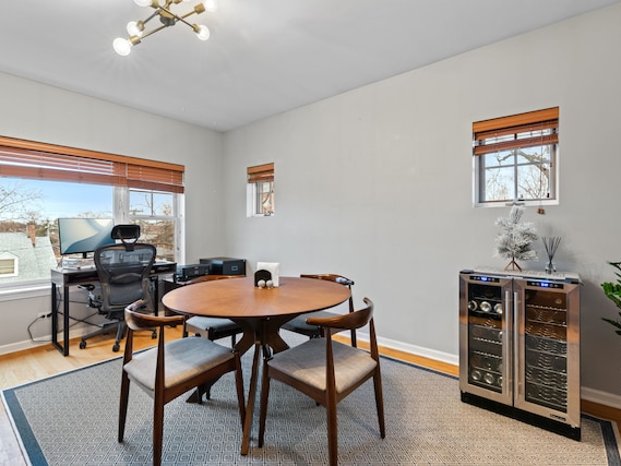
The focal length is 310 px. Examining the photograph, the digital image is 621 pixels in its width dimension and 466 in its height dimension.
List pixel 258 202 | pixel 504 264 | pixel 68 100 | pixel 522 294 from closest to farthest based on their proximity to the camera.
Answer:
pixel 522 294 → pixel 504 264 → pixel 68 100 → pixel 258 202

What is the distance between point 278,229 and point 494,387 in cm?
270

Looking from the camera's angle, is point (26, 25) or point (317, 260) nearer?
point (26, 25)

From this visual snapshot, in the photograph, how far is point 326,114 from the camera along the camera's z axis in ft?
11.3

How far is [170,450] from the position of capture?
1662 millimetres

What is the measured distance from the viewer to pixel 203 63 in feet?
8.79

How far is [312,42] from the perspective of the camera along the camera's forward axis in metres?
2.40

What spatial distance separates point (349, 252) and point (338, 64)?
1777mm

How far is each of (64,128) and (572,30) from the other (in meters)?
4.44

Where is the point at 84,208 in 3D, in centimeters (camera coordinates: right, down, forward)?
(-252, -27, 346)

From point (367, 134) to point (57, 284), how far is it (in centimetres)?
336

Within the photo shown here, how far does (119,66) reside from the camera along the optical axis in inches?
107

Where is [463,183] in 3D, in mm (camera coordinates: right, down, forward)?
(1254, -405, 2614)

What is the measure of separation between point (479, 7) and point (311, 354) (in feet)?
7.90

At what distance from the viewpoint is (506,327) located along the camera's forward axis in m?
2.00

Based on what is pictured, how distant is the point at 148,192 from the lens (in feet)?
13.1

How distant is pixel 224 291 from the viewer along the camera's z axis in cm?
207

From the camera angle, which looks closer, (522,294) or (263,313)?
(263,313)

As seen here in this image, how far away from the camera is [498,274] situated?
204cm

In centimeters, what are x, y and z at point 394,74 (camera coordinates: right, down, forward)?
(78, -147, 294)

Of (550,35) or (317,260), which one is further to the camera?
(317,260)

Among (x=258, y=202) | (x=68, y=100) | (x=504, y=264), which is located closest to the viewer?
(x=504, y=264)

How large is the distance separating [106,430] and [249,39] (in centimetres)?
275
